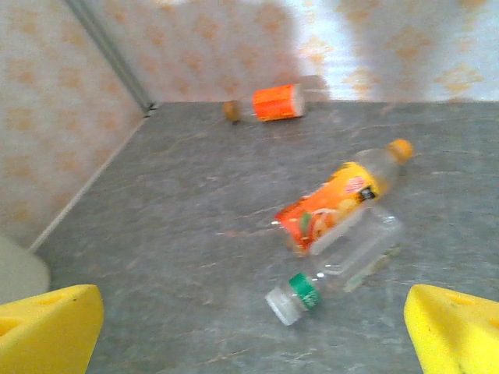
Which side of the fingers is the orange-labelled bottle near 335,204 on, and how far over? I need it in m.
right by 0.098 m
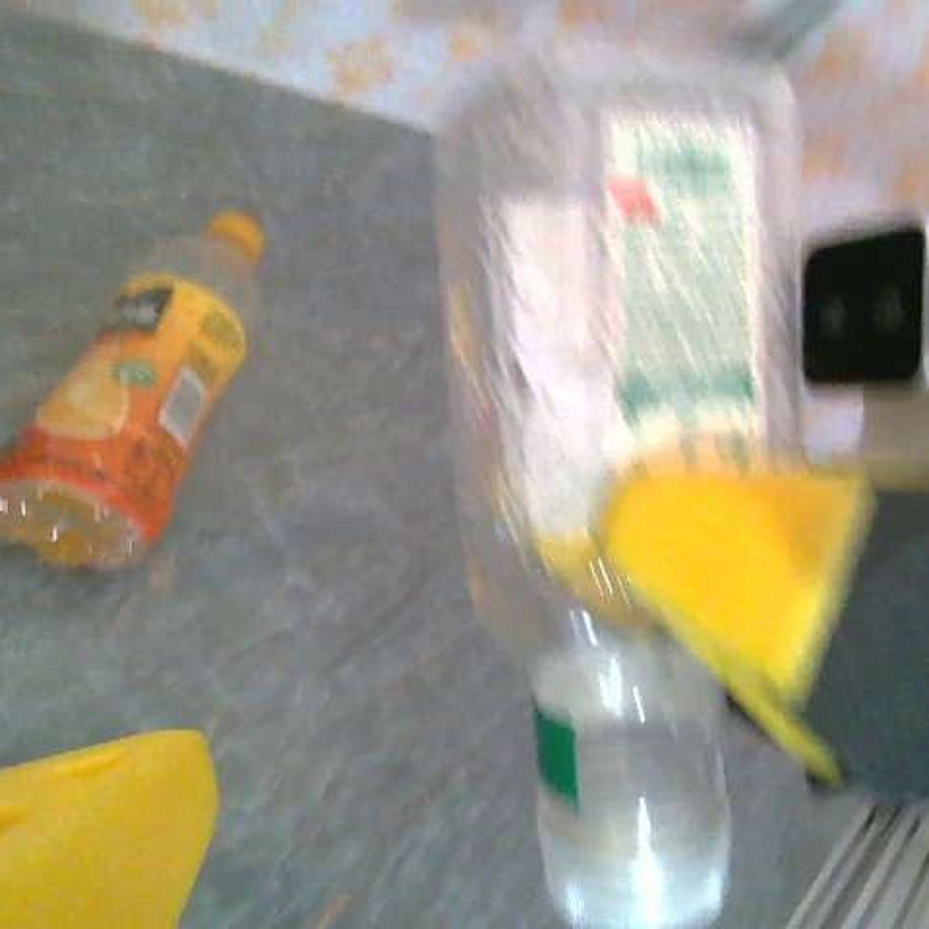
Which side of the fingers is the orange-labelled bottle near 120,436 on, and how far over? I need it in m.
left by 0.184 m
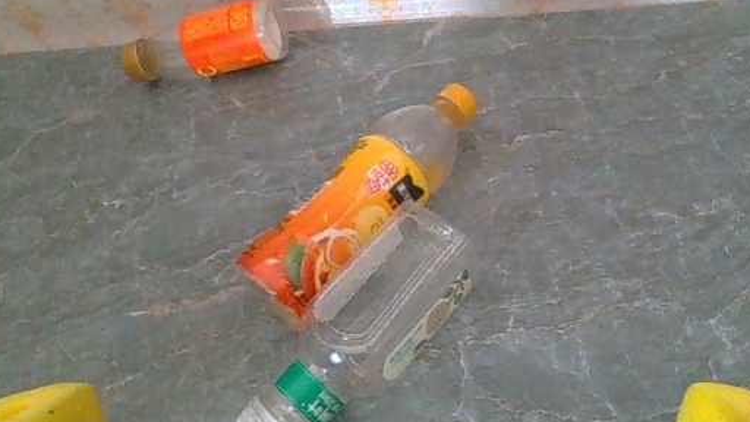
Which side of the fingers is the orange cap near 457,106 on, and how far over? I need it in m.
right by 0.050 m
